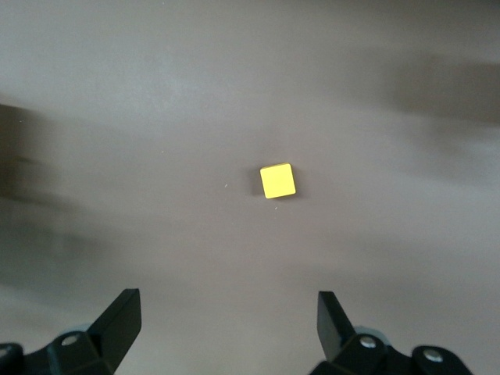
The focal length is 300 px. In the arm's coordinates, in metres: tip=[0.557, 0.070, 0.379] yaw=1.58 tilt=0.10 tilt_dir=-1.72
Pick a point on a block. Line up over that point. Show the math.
Block: at (278, 183)
Where the gripper would land: (265, 200)
Offset right in the picture ≈ 0.025 m
Offset up in the picture ≈ 0.034 m
Picture right, in the arm's axes = (cos(yaw), sin(yaw)) = (cos(1.58), sin(1.58)) = (-0.009, 1.000)
Picture up, in the arm's axes = (-sin(yaw), cos(yaw)) = (-1.000, -0.009)
Move = offset right × picture right + offset up × picture up = 0.025 × (-0.009, 1.000) + 0.034 × (-1.000, -0.009) = (-0.034, 0.025) m
New position = tip + move = (0.557, 0.070) + (-0.034, 0.025) = (0.523, 0.095) m
Length of the move = √((-0.034)² + 0.025²) = 0.042 m
Lined up before moving (within 0.02 m)? 0.042 ≥ 0.02, so no
